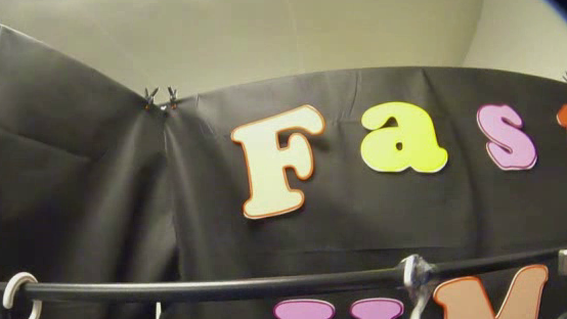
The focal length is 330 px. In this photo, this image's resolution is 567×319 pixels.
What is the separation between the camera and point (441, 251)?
0.692 m

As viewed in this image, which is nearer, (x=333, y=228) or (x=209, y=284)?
(x=209, y=284)

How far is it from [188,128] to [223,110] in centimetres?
13.9

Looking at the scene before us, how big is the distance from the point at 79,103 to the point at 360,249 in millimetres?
805

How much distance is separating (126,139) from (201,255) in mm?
441

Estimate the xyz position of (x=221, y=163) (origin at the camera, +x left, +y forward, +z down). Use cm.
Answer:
(18.6, 98.3, 1.2)

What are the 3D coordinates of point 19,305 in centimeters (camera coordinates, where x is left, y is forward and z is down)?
(21.2, 17.6, 12.8)

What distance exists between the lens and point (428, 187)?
0.774 metres

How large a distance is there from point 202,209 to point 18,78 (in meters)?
0.646

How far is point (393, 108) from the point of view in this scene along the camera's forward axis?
89.8 cm

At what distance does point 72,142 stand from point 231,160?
46.6 cm

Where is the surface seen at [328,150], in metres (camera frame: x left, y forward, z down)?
(-0.122, 0.897, -0.031)

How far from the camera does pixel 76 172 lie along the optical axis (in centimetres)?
62.3

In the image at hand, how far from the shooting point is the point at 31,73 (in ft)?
1.875

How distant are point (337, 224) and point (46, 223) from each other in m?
0.659

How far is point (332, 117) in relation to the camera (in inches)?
37.16

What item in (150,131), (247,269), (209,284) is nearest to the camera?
(209,284)

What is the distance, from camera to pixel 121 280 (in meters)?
0.640

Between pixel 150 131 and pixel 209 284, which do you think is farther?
pixel 150 131

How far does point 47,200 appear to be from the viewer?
51.3 cm

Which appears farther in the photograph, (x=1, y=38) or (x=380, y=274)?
(x=1, y=38)

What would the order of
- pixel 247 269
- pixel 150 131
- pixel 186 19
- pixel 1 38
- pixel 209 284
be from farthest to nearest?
pixel 186 19, pixel 150 131, pixel 247 269, pixel 1 38, pixel 209 284

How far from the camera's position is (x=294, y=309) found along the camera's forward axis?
28.95 inches
